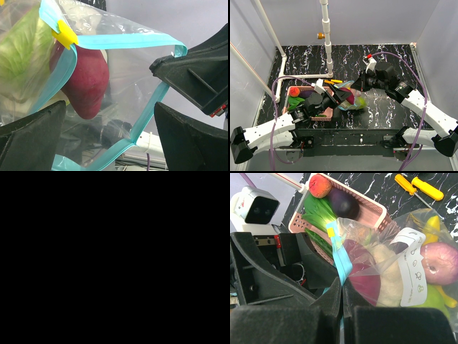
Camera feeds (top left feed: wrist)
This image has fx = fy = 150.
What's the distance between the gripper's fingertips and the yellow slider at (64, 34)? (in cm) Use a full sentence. The separation between the fingertips and the yellow slider at (64, 34) measures 7.7 cm.
